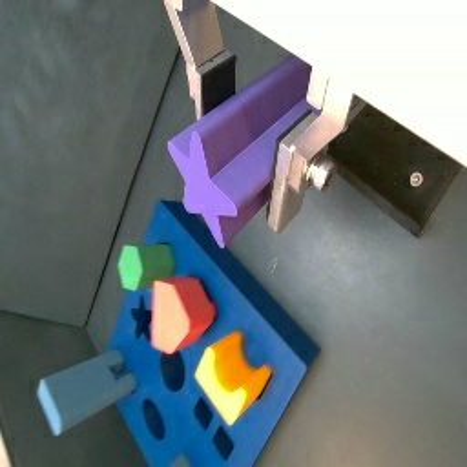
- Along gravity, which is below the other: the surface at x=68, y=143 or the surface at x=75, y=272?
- the surface at x=75, y=272
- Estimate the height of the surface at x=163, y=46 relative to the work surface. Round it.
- roughly 2 centimeters
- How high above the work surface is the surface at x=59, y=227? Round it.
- roughly 7 centimeters
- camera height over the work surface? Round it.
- roughly 31 centimeters
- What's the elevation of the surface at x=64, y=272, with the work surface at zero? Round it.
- roughly 5 centimeters
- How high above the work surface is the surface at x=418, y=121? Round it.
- roughly 23 centimeters
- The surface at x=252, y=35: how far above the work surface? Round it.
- roughly 0 centimeters
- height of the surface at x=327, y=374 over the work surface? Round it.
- roughly 0 centimeters
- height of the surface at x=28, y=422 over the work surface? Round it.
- roughly 12 centimeters
